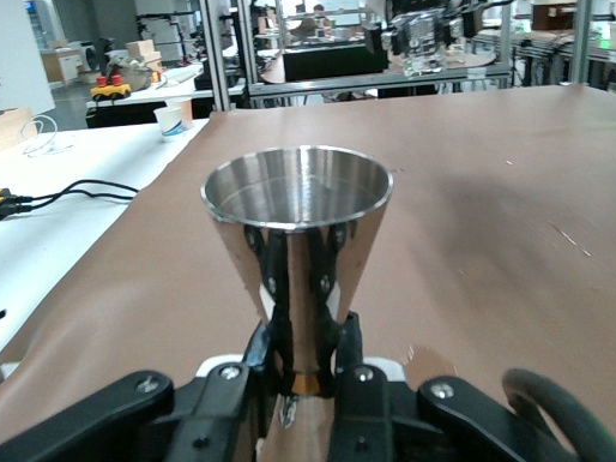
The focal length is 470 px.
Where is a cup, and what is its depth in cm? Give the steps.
Position in the image: (170, 114)
Edges: (167, 107), (174, 139)
Span in the image = sqrt((174 - 167)^2 + (139 - 107)^2) = 33 px
Real span ≈ 8.5 cm
Depth = focal length * real span / span in the image = 470 * 8.5 / 33 = 121.1 cm
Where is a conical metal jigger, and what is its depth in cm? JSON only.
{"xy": [299, 213], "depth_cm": 13.1}
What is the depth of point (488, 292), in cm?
48.1
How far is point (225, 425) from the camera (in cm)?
9.1
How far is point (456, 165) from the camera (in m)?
0.865
